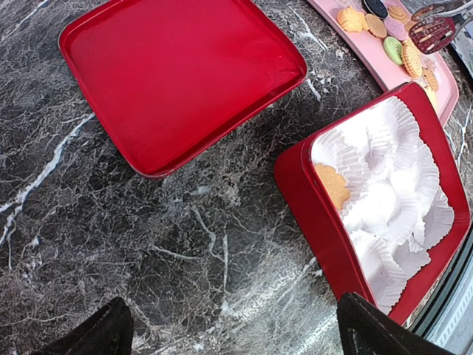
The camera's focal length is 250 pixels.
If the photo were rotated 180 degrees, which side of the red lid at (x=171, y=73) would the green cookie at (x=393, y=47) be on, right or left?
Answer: left
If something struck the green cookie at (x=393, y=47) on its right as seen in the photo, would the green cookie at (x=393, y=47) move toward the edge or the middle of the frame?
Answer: the middle
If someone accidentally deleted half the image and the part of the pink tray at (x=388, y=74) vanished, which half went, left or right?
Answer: right
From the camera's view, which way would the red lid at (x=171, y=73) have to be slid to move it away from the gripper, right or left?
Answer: left
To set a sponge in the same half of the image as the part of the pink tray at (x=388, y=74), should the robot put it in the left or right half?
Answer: right
